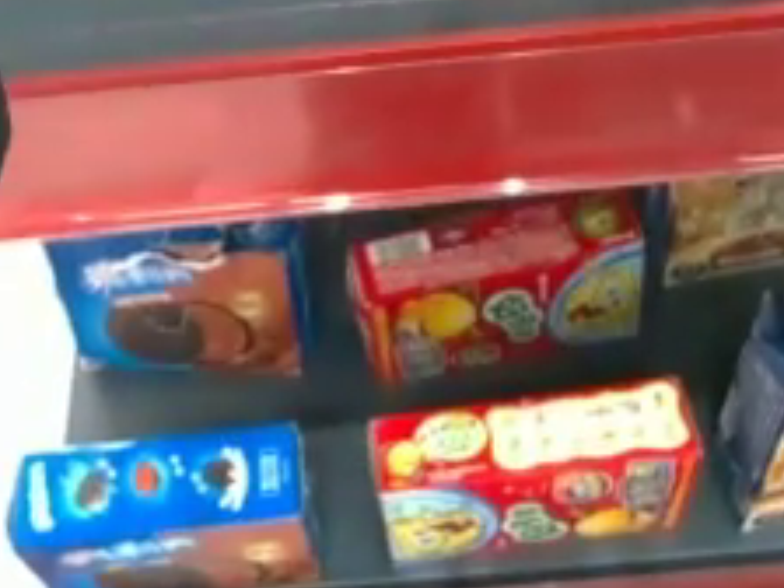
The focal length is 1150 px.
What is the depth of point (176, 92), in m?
0.248
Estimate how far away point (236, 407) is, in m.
0.620
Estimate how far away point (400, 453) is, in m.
0.520
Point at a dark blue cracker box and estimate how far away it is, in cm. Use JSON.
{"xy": [155, 519], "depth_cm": 50.5}
